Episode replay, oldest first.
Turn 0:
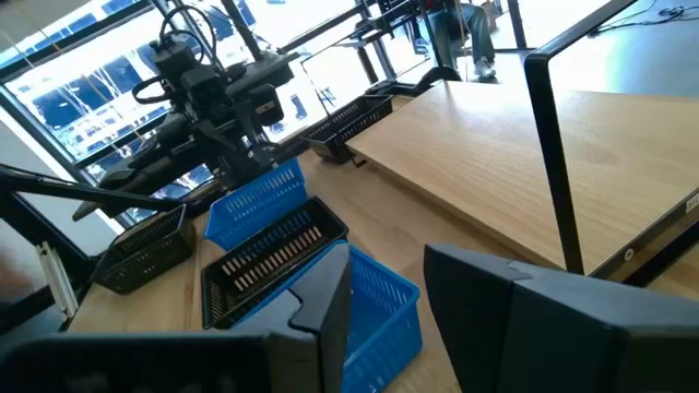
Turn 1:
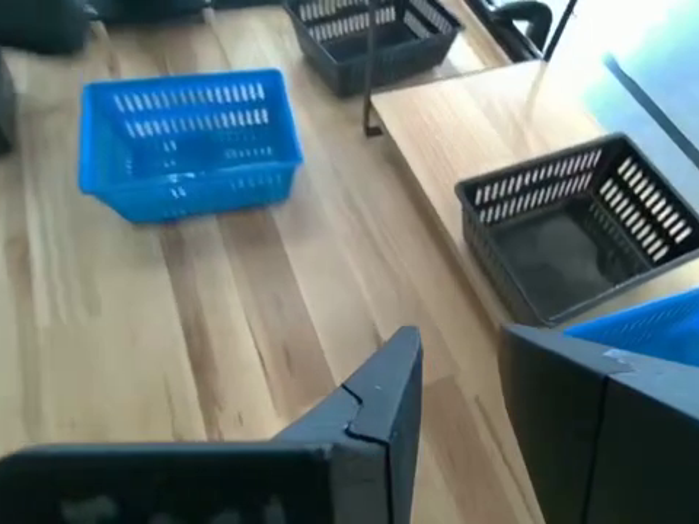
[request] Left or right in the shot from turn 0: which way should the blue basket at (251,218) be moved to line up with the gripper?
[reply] right
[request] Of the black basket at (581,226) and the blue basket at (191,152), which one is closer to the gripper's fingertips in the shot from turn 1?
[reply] black basket
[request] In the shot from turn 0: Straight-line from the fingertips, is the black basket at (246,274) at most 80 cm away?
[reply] Yes.
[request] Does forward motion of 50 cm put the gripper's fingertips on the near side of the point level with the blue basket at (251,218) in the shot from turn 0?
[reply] No.
